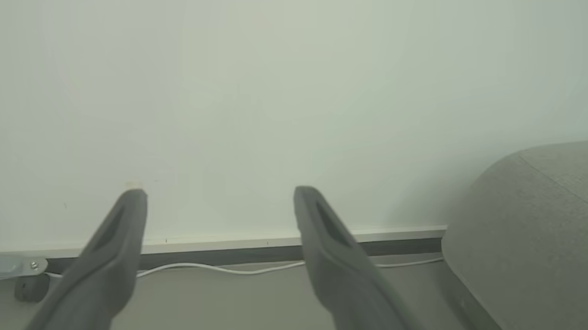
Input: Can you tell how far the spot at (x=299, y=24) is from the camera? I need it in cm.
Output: about 56.9 cm
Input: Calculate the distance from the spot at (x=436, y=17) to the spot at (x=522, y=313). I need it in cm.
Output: about 45.5 cm
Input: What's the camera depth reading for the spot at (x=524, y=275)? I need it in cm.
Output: about 56.2 cm
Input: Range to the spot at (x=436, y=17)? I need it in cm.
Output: about 62.0 cm
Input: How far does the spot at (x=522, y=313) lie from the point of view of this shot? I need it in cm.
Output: about 56.3 cm
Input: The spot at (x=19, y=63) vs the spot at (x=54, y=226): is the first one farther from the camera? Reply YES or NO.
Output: NO
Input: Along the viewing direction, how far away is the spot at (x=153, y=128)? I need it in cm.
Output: about 59.1 cm
